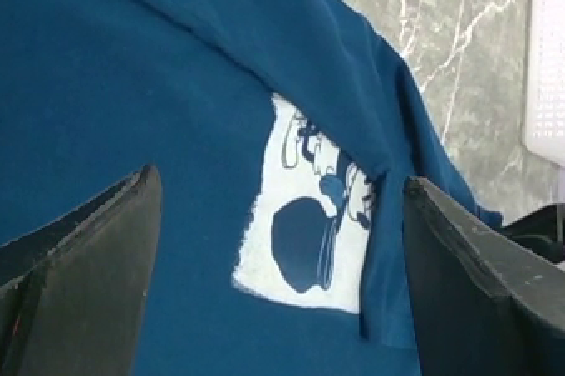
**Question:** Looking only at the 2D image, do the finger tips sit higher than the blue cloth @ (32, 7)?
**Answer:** No.

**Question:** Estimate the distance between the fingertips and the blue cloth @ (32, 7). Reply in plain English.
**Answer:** 16.0 centimetres in a straight line.

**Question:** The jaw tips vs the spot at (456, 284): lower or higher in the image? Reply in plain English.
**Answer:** The jaw tips are higher in the image.

